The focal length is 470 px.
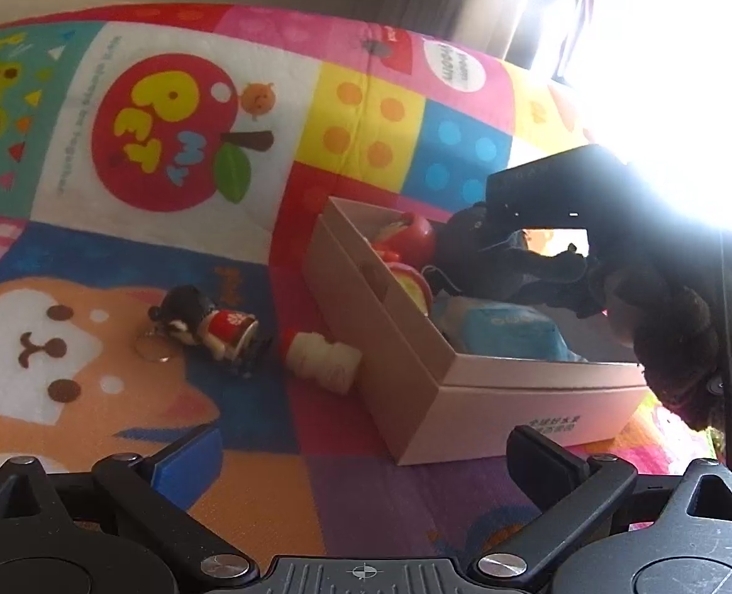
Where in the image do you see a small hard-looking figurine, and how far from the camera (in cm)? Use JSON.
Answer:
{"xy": [210, 329], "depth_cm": 23.6}

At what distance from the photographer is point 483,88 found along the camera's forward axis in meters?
0.437

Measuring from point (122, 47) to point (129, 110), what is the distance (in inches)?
2.48

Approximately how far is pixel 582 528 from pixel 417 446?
0.158 m

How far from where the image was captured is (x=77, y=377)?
7.71 inches

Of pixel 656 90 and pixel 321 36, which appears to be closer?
pixel 321 36

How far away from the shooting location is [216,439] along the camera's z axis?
0.424 feet

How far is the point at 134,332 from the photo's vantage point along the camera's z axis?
24.1 cm

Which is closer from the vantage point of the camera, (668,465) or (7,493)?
(7,493)

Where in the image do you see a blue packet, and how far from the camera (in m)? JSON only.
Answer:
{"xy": [506, 332], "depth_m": 0.273}

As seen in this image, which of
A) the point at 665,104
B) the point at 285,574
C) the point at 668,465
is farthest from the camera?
the point at 665,104

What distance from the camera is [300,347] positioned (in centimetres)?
25.4

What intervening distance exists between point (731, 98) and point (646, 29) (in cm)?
72.4

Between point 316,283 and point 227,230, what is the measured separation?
3.45 inches

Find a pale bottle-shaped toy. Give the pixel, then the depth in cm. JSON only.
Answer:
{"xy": [324, 363], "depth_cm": 25.4}

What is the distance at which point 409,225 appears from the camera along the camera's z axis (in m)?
0.354

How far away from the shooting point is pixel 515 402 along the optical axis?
22.6cm

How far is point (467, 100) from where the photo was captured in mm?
426

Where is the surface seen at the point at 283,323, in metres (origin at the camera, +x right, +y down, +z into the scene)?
(-0.053, 0.017, 0.303)

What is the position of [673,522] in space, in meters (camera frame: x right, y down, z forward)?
(0.054, 0.038, 0.062)
